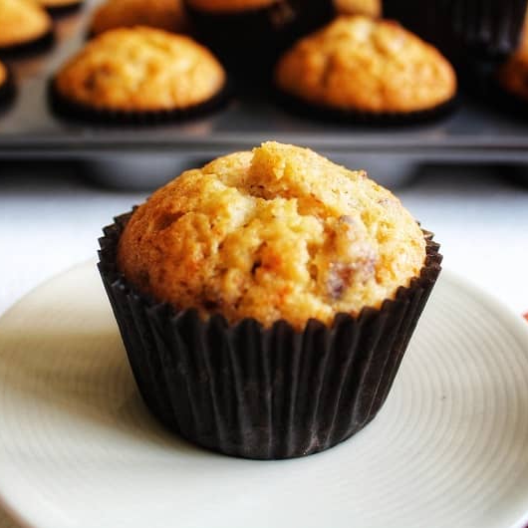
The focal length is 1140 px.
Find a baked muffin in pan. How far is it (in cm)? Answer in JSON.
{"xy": [367, 74], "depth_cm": 39.1}
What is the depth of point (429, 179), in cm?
40.5
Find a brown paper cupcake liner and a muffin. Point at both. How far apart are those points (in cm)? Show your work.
Brown paper cupcake liner: at (263, 367), depth ≈ 23.7 cm
Muffin: at (266, 301), depth ≈ 23.3 cm
Difference across the image ≈ 1.4 cm
Depth difference = 23.7 − 23.3 = 0.4 cm
Total distance = √(difference across the image² + depth difference²) = √(1.4² + 0.4²) = 1.5 cm
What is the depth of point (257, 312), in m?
0.233
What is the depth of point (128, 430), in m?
0.247
